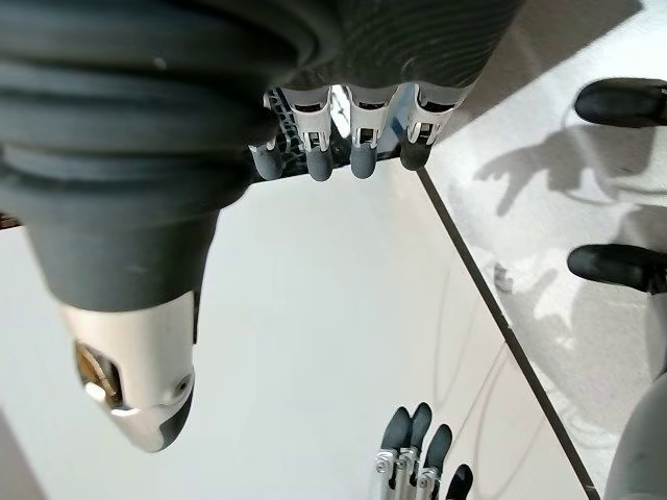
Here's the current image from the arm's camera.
Looking through the camera, the spot at pixel (561,400) is about 66 centimeters away.
Looking through the camera, the spot at pixel (494,382) is about 60 centimeters away.
Looking through the camera, the spot at pixel (480,440) is about 50 centimeters away.
Looking through the camera, the spot at pixel (442,343) is about 53 centimeters away.
